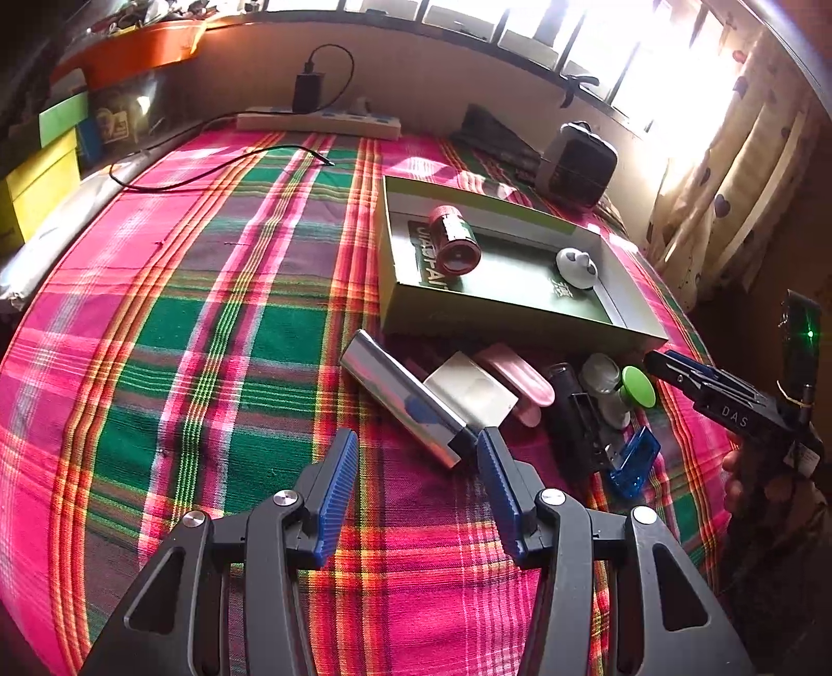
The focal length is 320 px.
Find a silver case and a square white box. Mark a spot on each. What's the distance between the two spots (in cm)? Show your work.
Silver case: pixel (401, 401), depth ≈ 14.1 cm
Square white box: pixel (471, 393), depth ≈ 14.7 cm
Gap in the image plane ≈ 3.2 cm
Depth gap = 14.7 − 14.1 = 0.6 cm
Total distance = √(gap in the image plane² + depth gap²) = √(3.2² + 0.6²) = 3.3 cm
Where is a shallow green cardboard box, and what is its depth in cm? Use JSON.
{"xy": [515, 317], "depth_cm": 17.4}
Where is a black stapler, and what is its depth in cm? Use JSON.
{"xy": [572, 411], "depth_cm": 15.7}
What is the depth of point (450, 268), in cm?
21.7
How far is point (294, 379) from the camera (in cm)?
14.9
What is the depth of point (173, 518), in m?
0.092
